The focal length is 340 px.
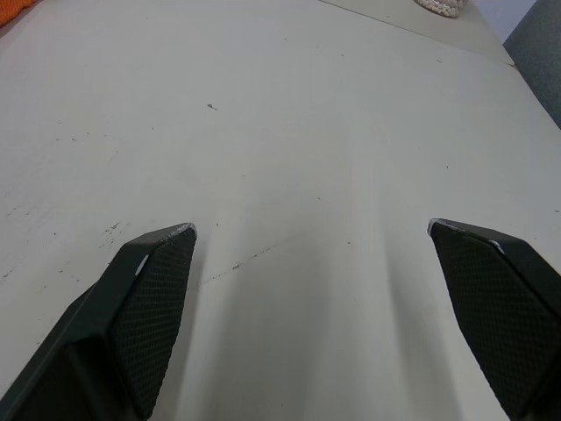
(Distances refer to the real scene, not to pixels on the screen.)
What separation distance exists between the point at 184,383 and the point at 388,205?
0.106m

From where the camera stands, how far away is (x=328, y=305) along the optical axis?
11.4 cm

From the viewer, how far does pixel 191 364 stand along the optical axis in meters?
0.092

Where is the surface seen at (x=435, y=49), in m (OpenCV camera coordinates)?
(0.124, -0.128, 0.275)

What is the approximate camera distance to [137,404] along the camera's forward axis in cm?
6.5

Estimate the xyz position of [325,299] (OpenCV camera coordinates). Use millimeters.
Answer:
(15, 30, 115)

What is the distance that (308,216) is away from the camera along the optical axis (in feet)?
0.445

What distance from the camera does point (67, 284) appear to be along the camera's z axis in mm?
97

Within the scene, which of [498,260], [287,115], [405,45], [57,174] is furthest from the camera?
[405,45]

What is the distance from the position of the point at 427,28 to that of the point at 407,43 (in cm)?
5.7

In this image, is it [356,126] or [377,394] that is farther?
[356,126]

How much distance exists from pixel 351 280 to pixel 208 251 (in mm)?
51

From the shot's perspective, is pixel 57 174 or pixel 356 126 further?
pixel 356 126

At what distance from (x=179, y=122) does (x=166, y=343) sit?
0.317 feet

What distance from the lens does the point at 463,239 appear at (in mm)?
84

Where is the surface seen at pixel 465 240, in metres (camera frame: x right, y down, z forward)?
(0.045, 0.008, 0.083)

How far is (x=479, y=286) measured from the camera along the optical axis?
7.8cm

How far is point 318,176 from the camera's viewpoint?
5.92 inches

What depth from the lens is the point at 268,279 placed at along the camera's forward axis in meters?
0.114

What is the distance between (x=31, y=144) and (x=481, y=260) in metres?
0.147

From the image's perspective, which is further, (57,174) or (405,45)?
(405,45)

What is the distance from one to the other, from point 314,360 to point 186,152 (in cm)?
9.1

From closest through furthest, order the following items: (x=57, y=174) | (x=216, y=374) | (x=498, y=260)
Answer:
(x=498, y=260) < (x=216, y=374) < (x=57, y=174)
